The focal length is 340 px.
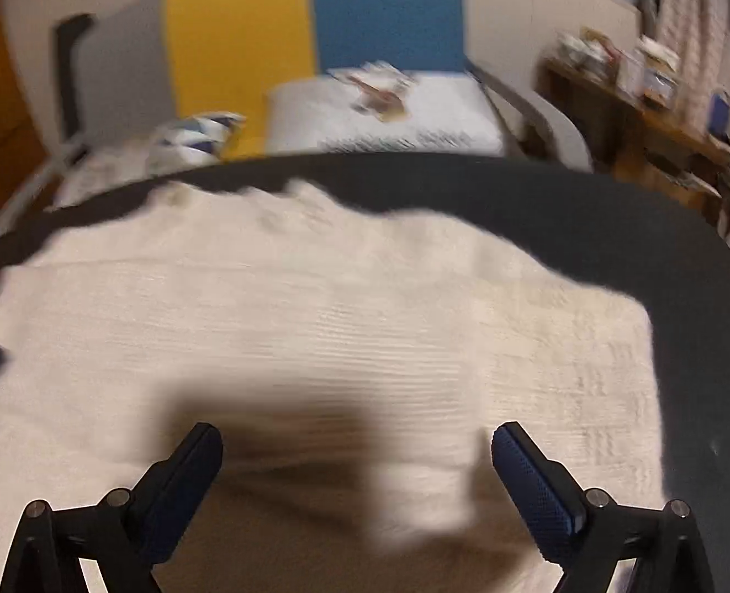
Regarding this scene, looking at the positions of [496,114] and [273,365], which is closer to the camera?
[273,365]

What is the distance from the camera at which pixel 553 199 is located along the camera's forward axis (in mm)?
259

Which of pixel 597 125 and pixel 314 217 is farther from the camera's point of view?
pixel 597 125

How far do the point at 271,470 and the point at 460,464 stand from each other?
68mm

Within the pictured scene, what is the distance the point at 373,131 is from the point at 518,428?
0.594m

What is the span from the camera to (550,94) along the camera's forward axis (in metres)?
0.918

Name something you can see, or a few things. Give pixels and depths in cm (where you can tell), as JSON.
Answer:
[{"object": "smooth counter", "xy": [693, 271]}, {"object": "sweater", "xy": [306, 321], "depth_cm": 14.2}]

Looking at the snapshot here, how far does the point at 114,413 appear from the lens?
0.114 meters

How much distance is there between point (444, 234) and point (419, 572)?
168 mm

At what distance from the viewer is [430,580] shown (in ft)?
0.281

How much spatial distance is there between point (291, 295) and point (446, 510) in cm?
11.1

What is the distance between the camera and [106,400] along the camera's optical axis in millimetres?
118

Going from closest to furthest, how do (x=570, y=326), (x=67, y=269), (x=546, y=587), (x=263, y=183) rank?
(x=546, y=587) → (x=570, y=326) → (x=67, y=269) → (x=263, y=183)

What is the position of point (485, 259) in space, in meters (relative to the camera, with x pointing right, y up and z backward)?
(0.064, 0.021, -0.175)

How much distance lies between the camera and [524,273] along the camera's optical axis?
165mm

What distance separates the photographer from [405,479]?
0.105m

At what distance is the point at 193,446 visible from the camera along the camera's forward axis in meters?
0.084

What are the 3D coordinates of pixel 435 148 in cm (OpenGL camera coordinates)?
(13.1, 27.8, -58.1)
